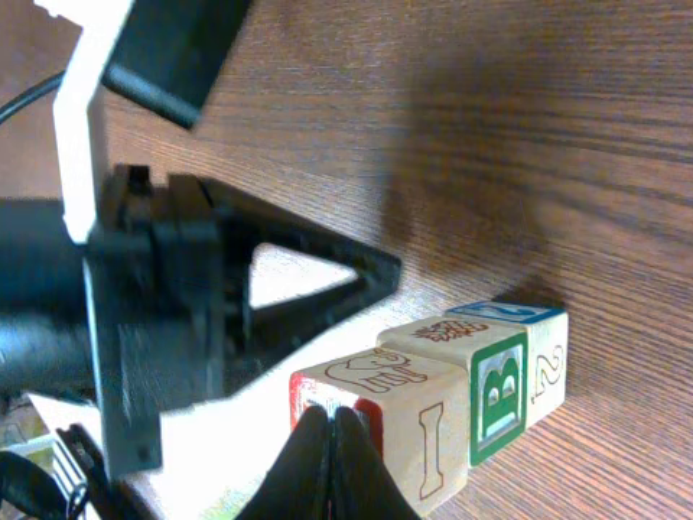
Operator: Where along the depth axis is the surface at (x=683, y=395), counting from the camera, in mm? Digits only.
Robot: 135
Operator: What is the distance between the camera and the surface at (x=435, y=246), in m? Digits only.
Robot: 0.183
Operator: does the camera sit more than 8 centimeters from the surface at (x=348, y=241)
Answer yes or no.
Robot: Yes
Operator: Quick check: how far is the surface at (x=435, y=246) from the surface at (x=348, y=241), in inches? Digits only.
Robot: 1.5
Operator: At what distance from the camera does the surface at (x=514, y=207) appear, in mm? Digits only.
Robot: 162
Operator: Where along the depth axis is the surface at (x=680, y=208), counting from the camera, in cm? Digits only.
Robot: 13.2
